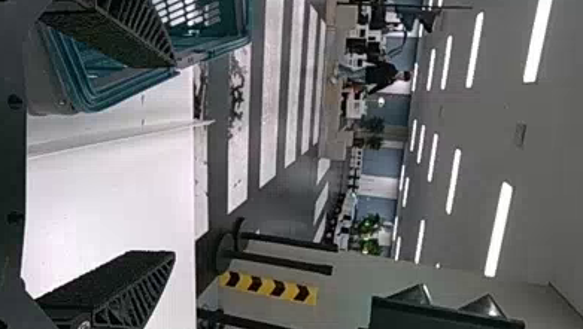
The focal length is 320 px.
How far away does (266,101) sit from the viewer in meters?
3.224

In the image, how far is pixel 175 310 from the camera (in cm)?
62.8

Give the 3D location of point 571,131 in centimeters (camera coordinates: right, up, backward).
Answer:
(234.4, 27.5, -263.4)

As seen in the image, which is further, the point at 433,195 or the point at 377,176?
the point at 377,176

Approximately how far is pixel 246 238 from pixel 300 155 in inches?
92.94

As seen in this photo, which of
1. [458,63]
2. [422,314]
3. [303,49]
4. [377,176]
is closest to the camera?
[422,314]

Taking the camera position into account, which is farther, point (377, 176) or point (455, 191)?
point (377, 176)

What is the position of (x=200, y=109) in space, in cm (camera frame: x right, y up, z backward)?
(-57.6, 35.1, -205.4)

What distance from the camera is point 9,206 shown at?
0.392 feet

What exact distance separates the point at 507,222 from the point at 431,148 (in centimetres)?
518.6

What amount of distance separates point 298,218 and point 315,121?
5.961 feet

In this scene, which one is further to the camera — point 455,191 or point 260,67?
point 455,191

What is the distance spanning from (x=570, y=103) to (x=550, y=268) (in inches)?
56.39

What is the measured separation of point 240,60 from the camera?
8.362 feet

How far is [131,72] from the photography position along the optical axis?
0.840 feet

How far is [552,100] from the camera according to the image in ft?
9.737

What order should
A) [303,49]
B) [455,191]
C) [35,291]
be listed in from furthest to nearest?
[455,191] > [303,49] > [35,291]

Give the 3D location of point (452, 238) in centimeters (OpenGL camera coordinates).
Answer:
(289.0, -133.9, -574.9)

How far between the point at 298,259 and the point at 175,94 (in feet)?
8.850

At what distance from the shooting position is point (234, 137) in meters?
2.614

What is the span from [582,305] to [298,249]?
2.236 meters

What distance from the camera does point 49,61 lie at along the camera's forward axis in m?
0.191

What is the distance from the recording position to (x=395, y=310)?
1.627 meters
